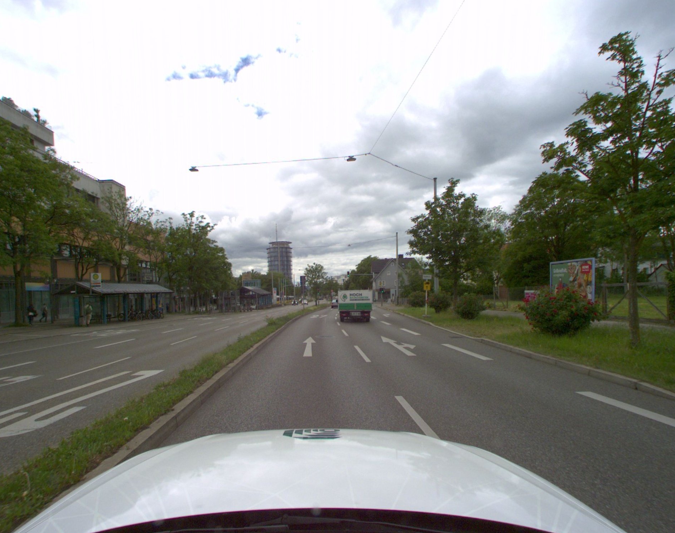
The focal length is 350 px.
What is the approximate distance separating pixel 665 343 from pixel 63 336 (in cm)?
2523

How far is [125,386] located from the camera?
19.6 feet

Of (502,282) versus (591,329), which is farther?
(502,282)

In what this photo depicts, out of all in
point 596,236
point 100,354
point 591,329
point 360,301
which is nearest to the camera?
point 596,236

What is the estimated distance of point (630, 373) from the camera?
20.8 ft

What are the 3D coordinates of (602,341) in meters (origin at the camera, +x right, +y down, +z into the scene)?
(6.89, 1.99, 9.68)

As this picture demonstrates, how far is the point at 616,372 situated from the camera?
6543 millimetres

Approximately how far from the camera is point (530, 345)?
386 inches

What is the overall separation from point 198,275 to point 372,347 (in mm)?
41600

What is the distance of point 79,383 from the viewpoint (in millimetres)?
6525

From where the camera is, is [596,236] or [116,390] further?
[596,236]

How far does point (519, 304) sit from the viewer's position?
11.7 m

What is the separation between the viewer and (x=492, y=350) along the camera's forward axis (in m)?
10.2

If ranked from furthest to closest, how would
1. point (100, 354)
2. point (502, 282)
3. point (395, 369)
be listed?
1. point (502, 282)
2. point (100, 354)
3. point (395, 369)

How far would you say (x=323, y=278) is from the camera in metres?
57.0

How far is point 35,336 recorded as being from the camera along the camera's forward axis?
17381 millimetres

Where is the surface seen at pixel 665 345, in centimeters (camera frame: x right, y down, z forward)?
(743, 183, 852)

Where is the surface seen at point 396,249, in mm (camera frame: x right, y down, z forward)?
(9091, -2477, 56811)

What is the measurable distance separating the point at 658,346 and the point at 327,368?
24.6 feet

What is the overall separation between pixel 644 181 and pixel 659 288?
8733 mm

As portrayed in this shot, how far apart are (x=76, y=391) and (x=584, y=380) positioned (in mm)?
9205

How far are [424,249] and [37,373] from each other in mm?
19780
